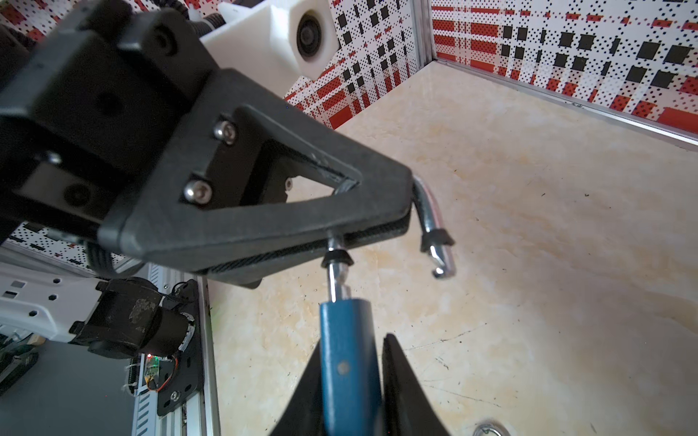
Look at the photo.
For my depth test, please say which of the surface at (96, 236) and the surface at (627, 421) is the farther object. The surface at (627, 421)
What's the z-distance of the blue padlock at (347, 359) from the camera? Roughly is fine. 62 mm
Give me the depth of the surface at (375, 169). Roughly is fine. 75 mm
